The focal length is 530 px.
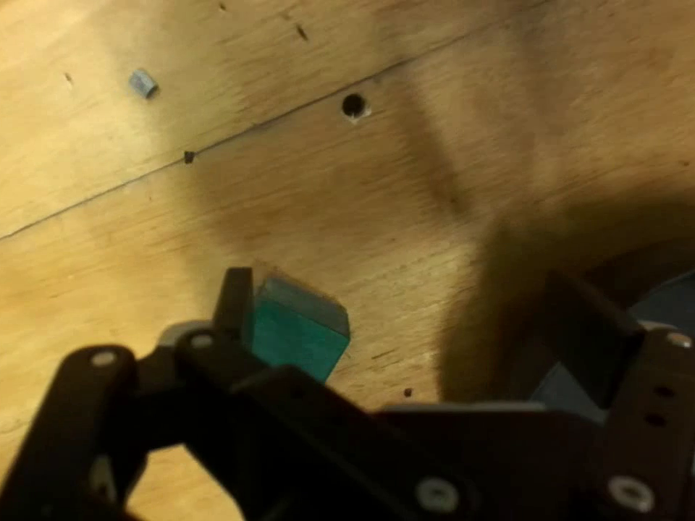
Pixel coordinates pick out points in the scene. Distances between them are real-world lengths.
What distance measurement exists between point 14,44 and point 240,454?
0.744ft

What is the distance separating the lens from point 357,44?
23.6 centimetres

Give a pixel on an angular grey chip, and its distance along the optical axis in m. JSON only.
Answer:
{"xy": [143, 85], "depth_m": 0.234}

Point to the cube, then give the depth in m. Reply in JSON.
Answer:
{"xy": [299, 333], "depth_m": 0.220}

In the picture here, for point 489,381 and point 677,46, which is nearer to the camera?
point 677,46

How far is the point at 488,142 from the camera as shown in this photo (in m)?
0.25

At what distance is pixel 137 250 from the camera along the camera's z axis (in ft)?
0.84

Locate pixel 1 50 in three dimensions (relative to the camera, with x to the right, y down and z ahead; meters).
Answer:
(-0.156, -0.095, 0.227)

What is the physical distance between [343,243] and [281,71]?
0.09 metres

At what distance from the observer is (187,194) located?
0.25 m

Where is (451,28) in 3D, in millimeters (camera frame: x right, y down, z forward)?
(45, -101, 237)

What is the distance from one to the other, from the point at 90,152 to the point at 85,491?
207 mm

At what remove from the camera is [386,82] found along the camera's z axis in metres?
0.24

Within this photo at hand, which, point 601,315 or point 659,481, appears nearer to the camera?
point 659,481

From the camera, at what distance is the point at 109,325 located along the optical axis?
10.56 inches

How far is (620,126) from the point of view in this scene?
0.25 m

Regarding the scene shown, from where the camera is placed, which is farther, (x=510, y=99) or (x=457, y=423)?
(x=510, y=99)

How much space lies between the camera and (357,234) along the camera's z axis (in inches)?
10.23

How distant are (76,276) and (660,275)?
26.0 cm
